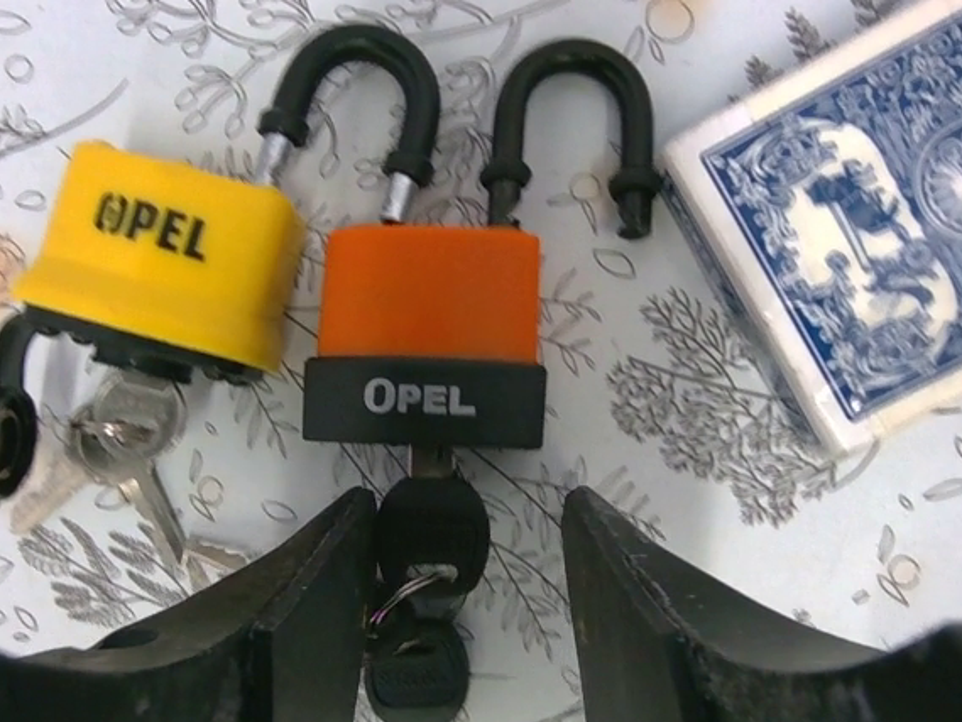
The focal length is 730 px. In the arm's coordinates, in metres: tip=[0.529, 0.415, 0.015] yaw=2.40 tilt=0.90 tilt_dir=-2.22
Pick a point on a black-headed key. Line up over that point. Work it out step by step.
Black-headed key: pixel (433, 528)
Going straight down, the gripper lands at: (469, 504)
Offset right in the picture ≈ -0.005 m
Offset up in the picture ≈ -0.003 m
Picture right, in the arm's axes = (cos(yaw), sin(yaw)) = (cos(2.40), sin(2.40)) = (-0.737, 0.675)
Picture up, in the arm's axes = (-sin(yaw), cos(yaw)) = (-0.675, -0.737)
Move = offset right * picture right + offset up * picture up = -0.005 * (-0.737, 0.675) + (-0.003) * (-0.675, -0.737) = (0.006, -0.001) m
Target = tip + move = (0.529, 0.415) + (0.006, -0.001) = (0.535, 0.414) m
Distance to move = sqrt(0.006^2 + (-0.001)^2) = 0.006 m
Lined up already (within 0.02 m)? 0.006 < 0.02, so yes
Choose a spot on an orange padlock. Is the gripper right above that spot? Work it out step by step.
Orange padlock: pixel (430, 322)
Going straight down, the gripper lands at: (469, 504)
Offset right in the picture ≈ -0.005 m
Offset up in the picture ≈ 0.035 m
Picture right, in the arm's axes = (cos(yaw), sin(yaw)) = (cos(2.40), sin(2.40)) = (-0.737, 0.675)
Picture up, in the arm's axes = (-sin(yaw), cos(yaw)) = (-0.675, -0.737)
Move = offset right * picture right + offset up * picture up = -0.005 * (-0.737, 0.675) + 0.035 * (-0.675, -0.737) = (-0.020, -0.029) m
Target = tip + move = (0.529, 0.415) + (-0.020, -0.029) = (0.509, 0.386) m
Distance to move = sqrt((-0.020)^2 + (-0.029)^2) = 0.035 m
Lined up (within 0.02 m)? 0.035 >= 0.02, so no
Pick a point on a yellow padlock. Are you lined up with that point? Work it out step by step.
Yellow padlock: pixel (158, 256)
Going straight down, the gripper lands at: (469, 504)
Offset right in the picture ≈ -0.055 m
Offset up in the picture ≈ 0.048 m
Picture right, in the arm's axes = (cos(yaw), sin(yaw)) = (cos(2.40), sin(2.40)) = (-0.737, 0.675)
Picture up, in the arm's axes = (-sin(yaw), cos(yaw)) = (-0.675, -0.737)
Move = offset right * picture right + offset up * picture up = -0.055 * (-0.737, 0.675) + 0.048 * (-0.675, -0.737) = (0.008, -0.073) m
Target = tip + move = (0.529, 0.415) + (0.008, -0.073) = (0.537, 0.342) m
Distance to move = sqrt(0.008^2 + (-0.073)^2) = 0.073 m
Lined up (within 0.02 m)? 0.073 >= 0.02, so no
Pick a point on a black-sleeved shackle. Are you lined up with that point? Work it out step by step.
Black-sleeved shackle: pixel (572, 53)
Going straight down, the gripper lands at: (469, 504)
Offset right in the picture ≈ 0.022 m
Offset up in the picture ≈ 0.090 m
Picture right, in the arm's axes = (cos(yaw), sin(yaw)) = (cos(2.40), sin(2.40)) = (-0.737, 0.675)
Picture up, in the arm's axes = (-sin(yaw), cos(yaw)) = (-0.675, -0.737)
Move = offset right * picture right + offset up * picture up = 0.022 * (-0.737, 0.675) + 0.090 * (-0.675, -0.737) = (-0.077, -0.051) m
Target = tip + move = (0.529, 0.415) + (-0.077, -0.051) = (0.452, 0.364) m
Distance to move = sqrt((-0.077)^2 + (-0.051)^2) = 0.092 m
Lined up (within 0.02 m)? 0.092 >= 0.02, so no
